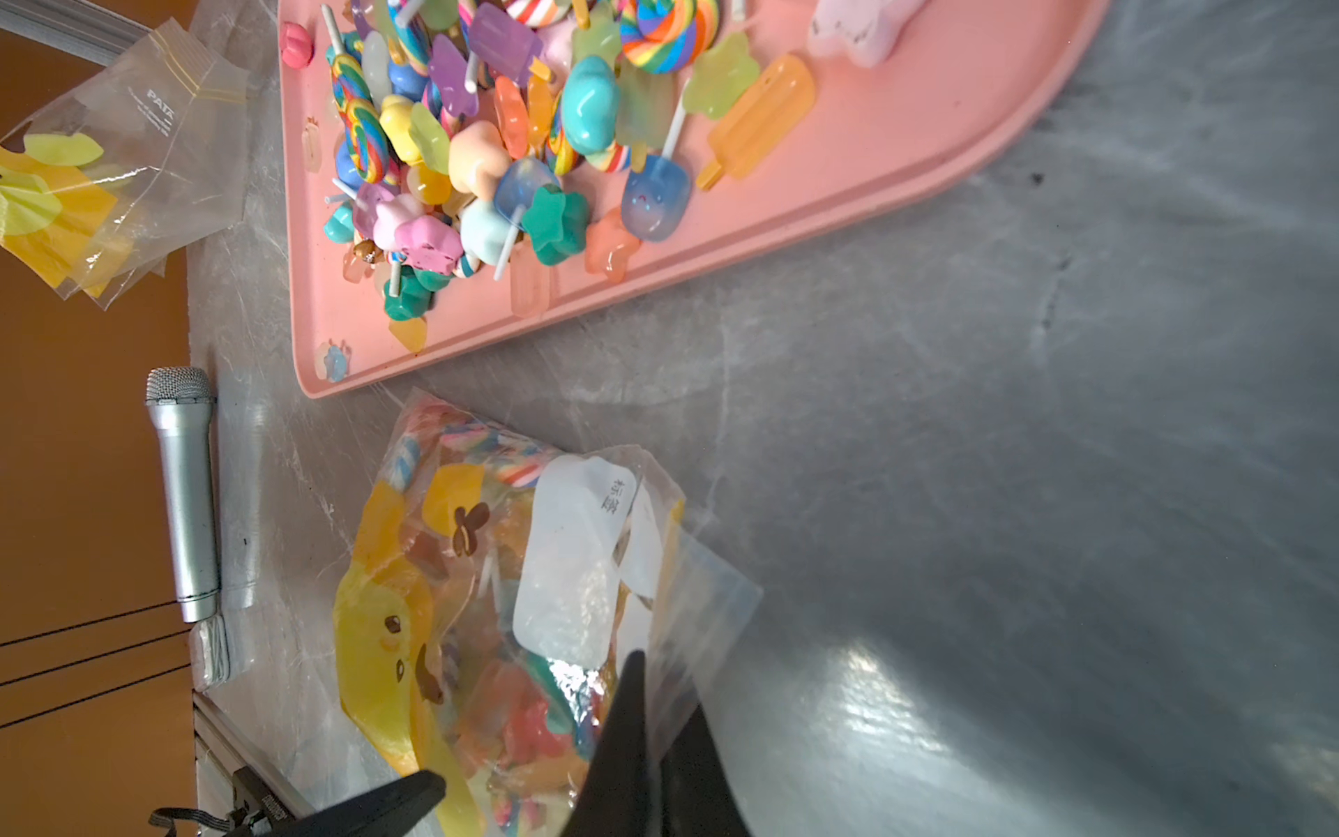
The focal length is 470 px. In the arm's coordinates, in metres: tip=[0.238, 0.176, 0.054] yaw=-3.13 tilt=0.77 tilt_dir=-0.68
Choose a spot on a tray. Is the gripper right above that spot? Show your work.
Tray: pixel (983, 62)
Going straight down, the gripper lands at: (753, 604)
Offset right in the image ≈ 0.051 m
Offset up in the image ≈ 0.115 m
Image right, in the arm's axes = (cos(yaw), sin(yaw)) = (cos(-3.13), sin(-3.13)) = (-1.000, -0.012)
Image up, in the arm's axes = (-sin(yaw), cos(yaw)) = (0.012, -1.000)
Move = offset right × image right + offset up × image up = 0.051 × (-1.000, -0.012) + 0.115 × (0.012, -1.000) = (-0.050, -0.116) m
Goal = tip + move = (0.238, 0.176) + (-0.050, -0.116) = (0.188, 0.060) m
Length of the move = √((-0.050)² + (-0.116)²) = 0.126 m
Lined up (within 0.02 m)? 0.126 ≥ 0.02, so no
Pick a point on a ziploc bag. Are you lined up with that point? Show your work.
Ziploc bag: pixel (523, 570)
Going straight down, the gripper lands at: (753, 604)
Offset right in the image ≈ -0.061 m
Offset up in the image ≈ 0.005 m
Image right, in the arm's axes = (cos(yaw), sin(yaw)) = (cos(-3.13), sin(-3.13)) = (-1.000, -0.012)
Image up, in the arm's axes = (-sin(yaw), cos(yaw)) = (0.012, -1.000)
Move = offset right × image right + offset up × image up = -0.061 × (-1.000, -0.012) + 0.005 × (0.012, -1.000) = (0.061, -0.004) m
Goal = tip + move = (0.238, 0.176) + (0.061, -0.004) = (0.299, 0.172) m
Length of the move = √(0.061² + (-0.004)²) = 0.061 m
Lined up (within 0.02 m)? 0.061 ≥ 0.02, so no
